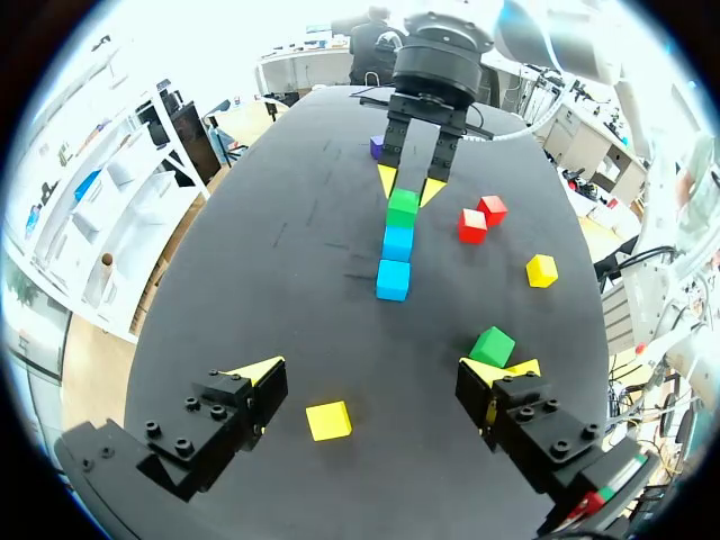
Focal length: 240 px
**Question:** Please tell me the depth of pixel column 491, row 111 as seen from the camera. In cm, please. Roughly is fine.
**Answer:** 52 cm.

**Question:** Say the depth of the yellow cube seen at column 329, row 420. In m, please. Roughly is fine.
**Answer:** Close to 0.16 m.

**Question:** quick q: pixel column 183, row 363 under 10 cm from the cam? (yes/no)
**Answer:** no

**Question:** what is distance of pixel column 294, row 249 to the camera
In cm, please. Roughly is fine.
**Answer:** 28 cm, roughly.

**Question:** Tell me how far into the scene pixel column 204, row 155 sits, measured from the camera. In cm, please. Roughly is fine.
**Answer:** Roughly 135 cm.

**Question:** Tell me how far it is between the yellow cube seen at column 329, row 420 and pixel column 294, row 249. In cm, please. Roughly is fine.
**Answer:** The distance is about 20 cm.

